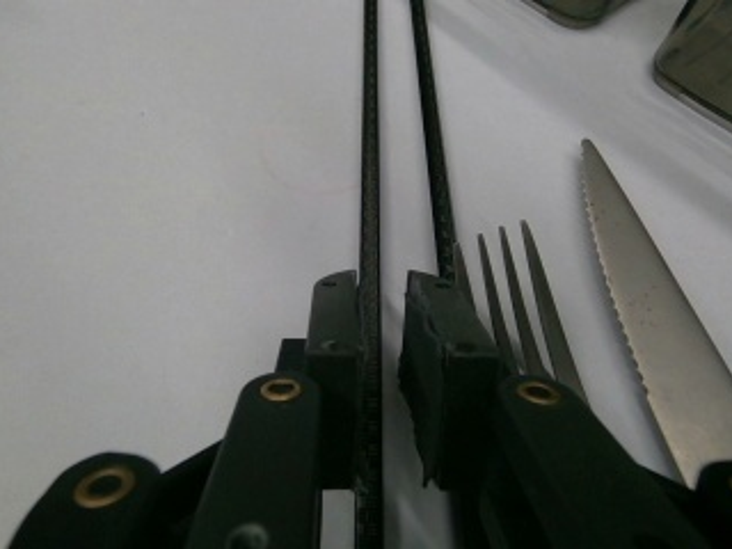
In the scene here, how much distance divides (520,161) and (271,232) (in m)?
0.07

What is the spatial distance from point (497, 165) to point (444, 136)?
18mm

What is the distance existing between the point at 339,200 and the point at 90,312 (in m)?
0.07

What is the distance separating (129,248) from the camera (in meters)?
0.13

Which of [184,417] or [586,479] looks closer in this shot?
[586,479]

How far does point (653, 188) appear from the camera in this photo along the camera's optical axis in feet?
0.45

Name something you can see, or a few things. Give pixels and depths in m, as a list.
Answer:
- serrated knife [648,321]: 0.118 m
- fork [515,298]: 0.122 m

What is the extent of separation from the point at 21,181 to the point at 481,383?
146 mm

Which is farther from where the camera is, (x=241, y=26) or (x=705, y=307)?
(x=241, y=26)

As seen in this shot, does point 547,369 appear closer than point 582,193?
Yes

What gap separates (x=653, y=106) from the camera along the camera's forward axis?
150mm

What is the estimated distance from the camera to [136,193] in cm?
13.9

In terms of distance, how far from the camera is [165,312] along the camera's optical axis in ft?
0.40

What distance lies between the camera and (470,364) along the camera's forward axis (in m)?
0.07

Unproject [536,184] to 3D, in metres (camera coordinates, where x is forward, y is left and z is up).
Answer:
(0.138, -0.046, 0.024)

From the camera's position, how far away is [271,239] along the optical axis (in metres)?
0.13

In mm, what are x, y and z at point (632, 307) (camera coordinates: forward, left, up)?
(120, -62, -8)

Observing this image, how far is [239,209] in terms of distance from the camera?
13.6 cm
